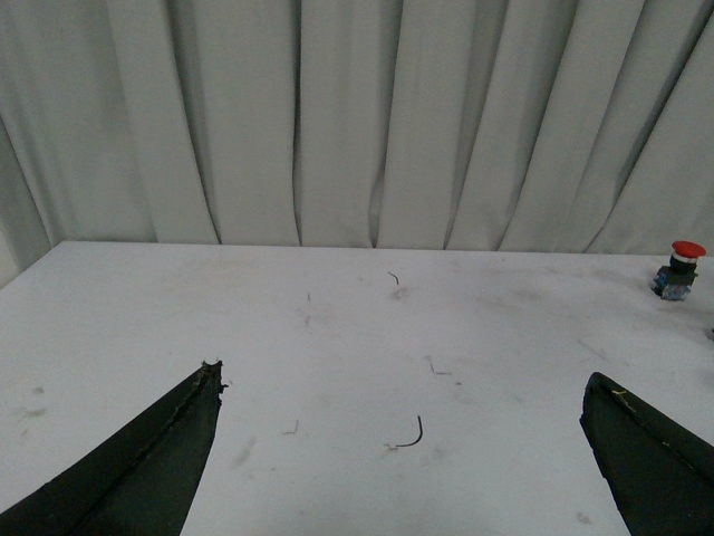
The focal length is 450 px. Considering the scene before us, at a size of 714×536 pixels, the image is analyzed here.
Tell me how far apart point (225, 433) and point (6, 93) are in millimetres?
510

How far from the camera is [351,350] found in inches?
19.52

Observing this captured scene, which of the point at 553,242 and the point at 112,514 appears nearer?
the point at 112,514

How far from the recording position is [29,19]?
0.503m

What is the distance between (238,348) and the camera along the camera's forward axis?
1.611 feet

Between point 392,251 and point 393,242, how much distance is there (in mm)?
16

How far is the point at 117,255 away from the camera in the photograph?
2.156ft

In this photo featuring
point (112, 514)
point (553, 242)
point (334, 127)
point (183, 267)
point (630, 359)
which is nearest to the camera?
point (112, 514)

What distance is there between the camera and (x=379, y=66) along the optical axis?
53.5 centimetres

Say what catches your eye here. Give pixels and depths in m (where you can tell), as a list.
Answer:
- wire scrap (421,431)
- red button (679,271): 0.586 m

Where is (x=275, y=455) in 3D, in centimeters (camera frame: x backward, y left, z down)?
(-37.4, 7.0, 15.3)

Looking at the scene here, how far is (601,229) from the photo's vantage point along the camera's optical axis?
26.76 inches

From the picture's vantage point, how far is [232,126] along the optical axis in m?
0.570

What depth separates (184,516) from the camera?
0.086 meters

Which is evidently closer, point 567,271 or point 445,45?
point 445,45

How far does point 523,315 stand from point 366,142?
30.3 cm

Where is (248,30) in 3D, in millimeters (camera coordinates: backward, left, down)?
(-508, 127, -280)

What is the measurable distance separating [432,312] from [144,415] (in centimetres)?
50.4
